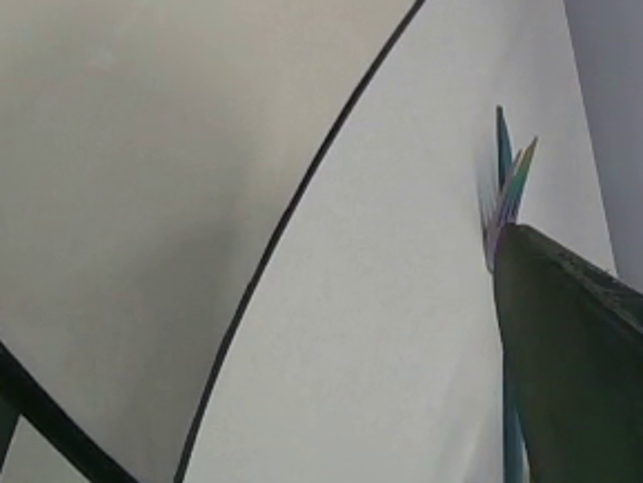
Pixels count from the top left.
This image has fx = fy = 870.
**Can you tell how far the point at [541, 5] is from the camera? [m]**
About 0.433 m from the camera.

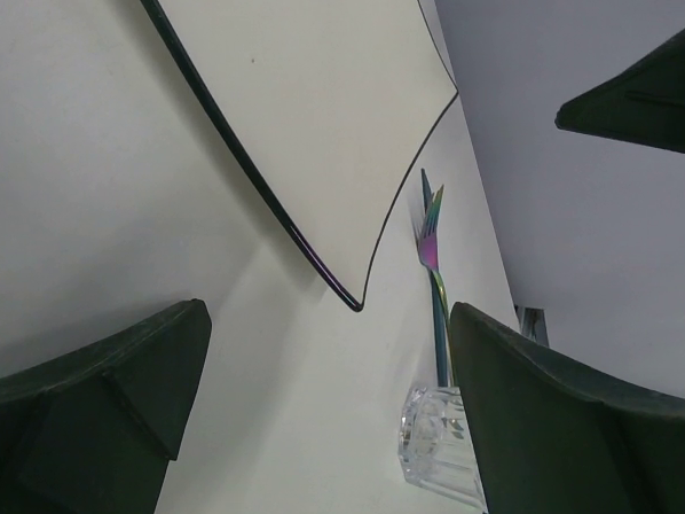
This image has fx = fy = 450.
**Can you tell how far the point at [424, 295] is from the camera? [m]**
About 0.327 m from the camera.

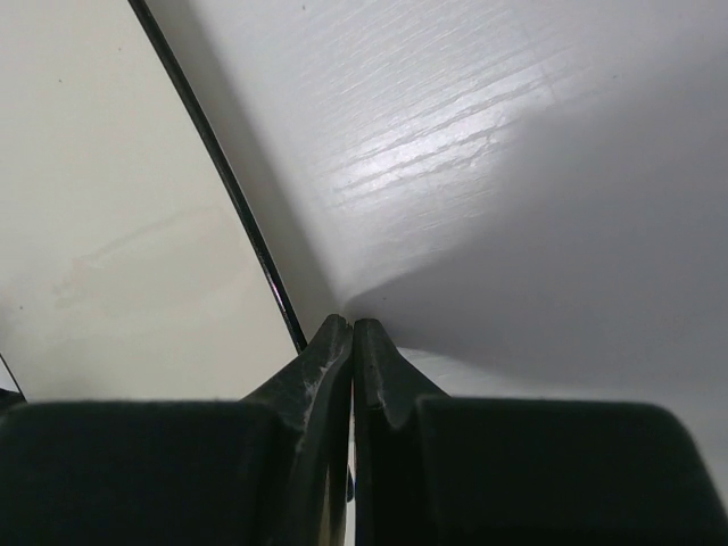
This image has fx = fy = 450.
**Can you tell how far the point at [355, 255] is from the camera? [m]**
About 0.143 m from the camera.

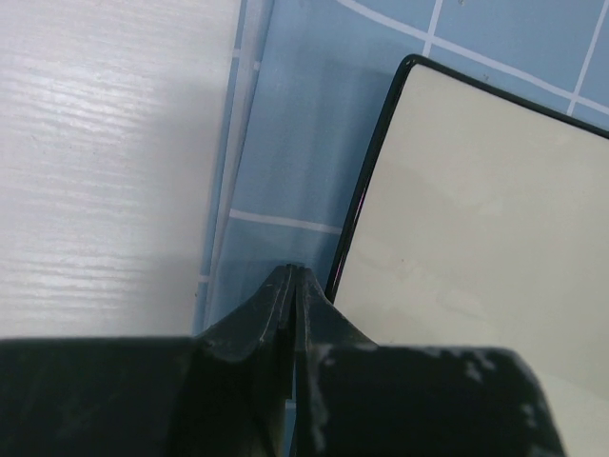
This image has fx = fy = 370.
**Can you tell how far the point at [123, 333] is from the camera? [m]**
About 0.160 m from the camera.

